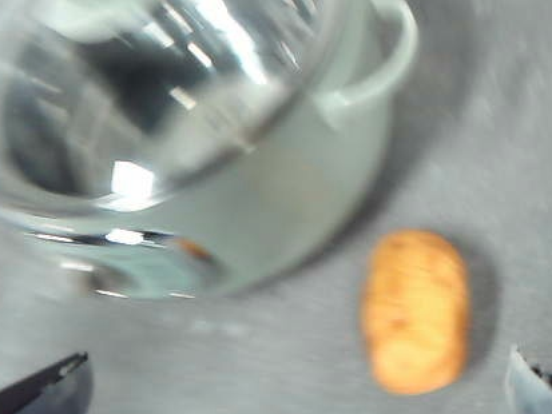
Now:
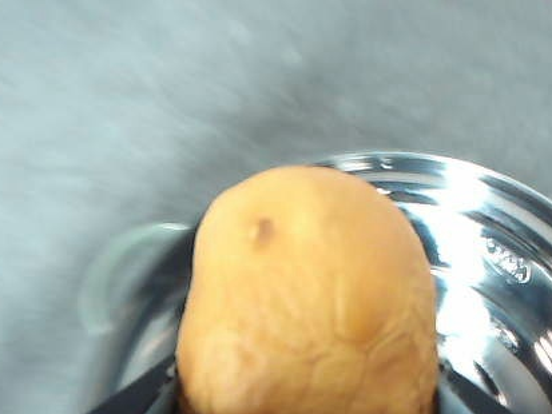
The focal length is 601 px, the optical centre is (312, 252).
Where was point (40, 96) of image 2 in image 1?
out of view
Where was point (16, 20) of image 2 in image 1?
out of view
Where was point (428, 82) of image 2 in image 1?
out of view
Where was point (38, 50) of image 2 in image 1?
out of view
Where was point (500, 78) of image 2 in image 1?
out of view
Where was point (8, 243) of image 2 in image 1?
out of view
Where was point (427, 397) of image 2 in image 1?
on the gripper
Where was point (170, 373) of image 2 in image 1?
on the gripper
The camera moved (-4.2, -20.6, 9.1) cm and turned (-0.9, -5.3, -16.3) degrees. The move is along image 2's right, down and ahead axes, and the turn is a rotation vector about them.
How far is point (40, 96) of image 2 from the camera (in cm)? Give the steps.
In image 1: out of view, so can't triangulate
Estimated depth ≈ 58.5 cm
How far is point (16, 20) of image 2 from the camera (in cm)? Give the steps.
In image 1: out of view, so can't triangulate
Estimated depth ≈ 65.7 cm
